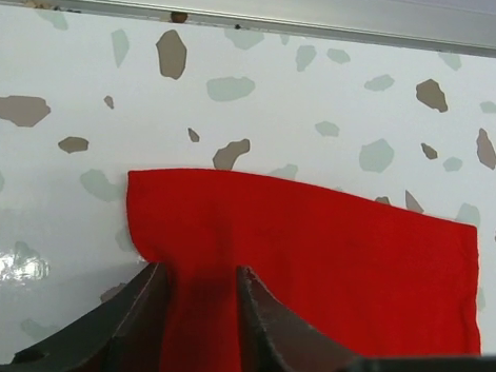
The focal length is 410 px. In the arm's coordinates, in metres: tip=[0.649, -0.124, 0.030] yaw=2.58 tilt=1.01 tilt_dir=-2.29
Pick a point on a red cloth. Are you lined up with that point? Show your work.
Red cloth: pixel (380, 275)
Where the gripper would land if lowered vertically: (196, 272)
Gap right in the image ≈ 0.080 m
Gap up in the image ≈ -0.002 m
Image right, in the arm's axes = (cos(yaw), sin(yaw)) = (cos(2.58), sin(2.58)) = (-0.846, 0.533)
Image up, in the arm's axes = (-sin(yaw), cos(yaw)) = (-0.533, -0.846)
Move = gap right × image right + gap up × image up = 0.080 × (-0.846, 0.533) + (-0.002) × (-0.533, -0.846) = (-0.067, 0.044) m
Goal = tip + move = (0.649, -0.124) + (-0.067, 0.044) = (0.582, -0.080) m
Distance to move = √((-0.067)² + 0.044²) = 0.080 m
Lined up (within 0.02 m)? 0.080 ≥ 0.02, so no
